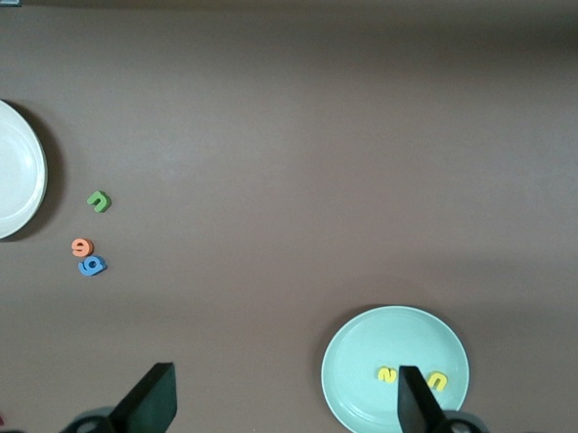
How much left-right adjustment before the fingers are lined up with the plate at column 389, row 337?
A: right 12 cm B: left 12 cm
A
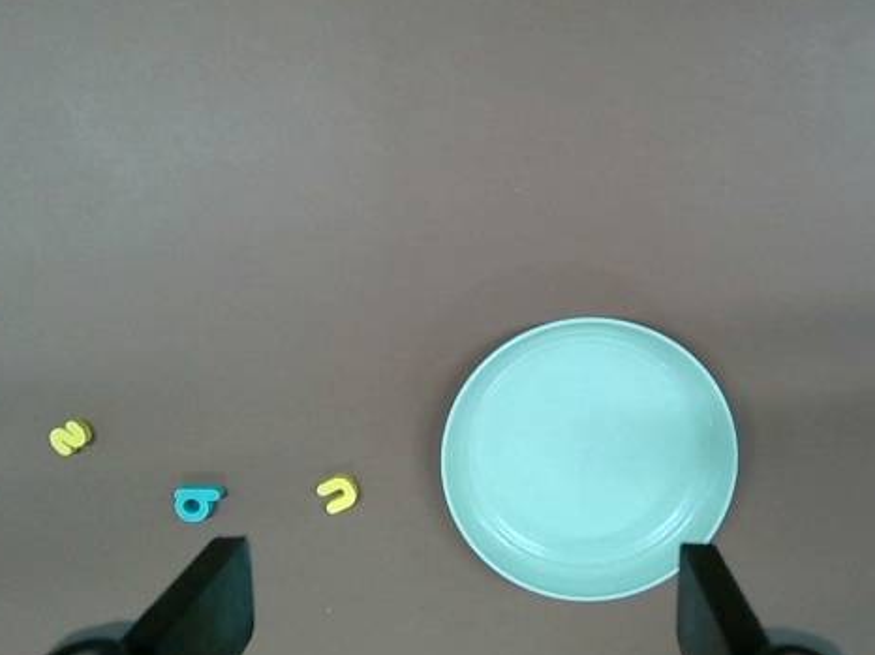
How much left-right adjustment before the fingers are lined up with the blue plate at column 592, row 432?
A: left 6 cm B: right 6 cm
B
